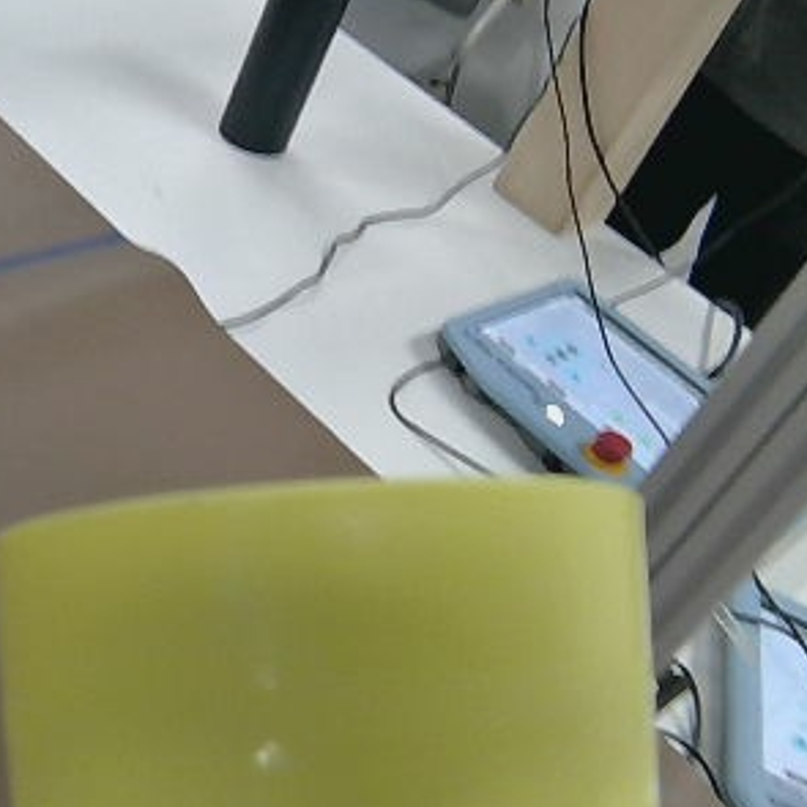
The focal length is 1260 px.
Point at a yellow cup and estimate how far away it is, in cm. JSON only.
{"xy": [332, 718], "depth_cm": 10.5}
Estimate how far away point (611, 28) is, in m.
1.20
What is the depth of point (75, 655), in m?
0.12
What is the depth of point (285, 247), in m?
1.10
